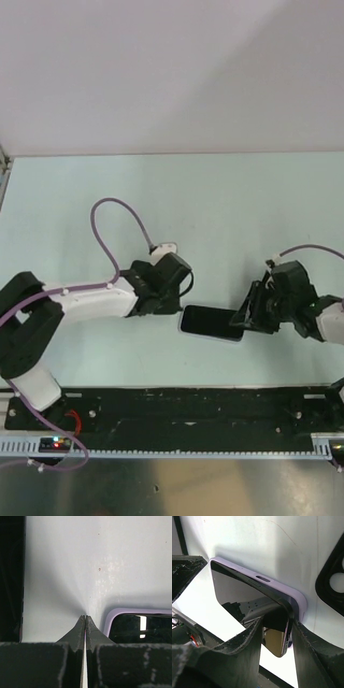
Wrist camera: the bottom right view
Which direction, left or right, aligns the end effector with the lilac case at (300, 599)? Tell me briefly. Compared with the jaws, the lilac case at (300, 599) is off to the right.
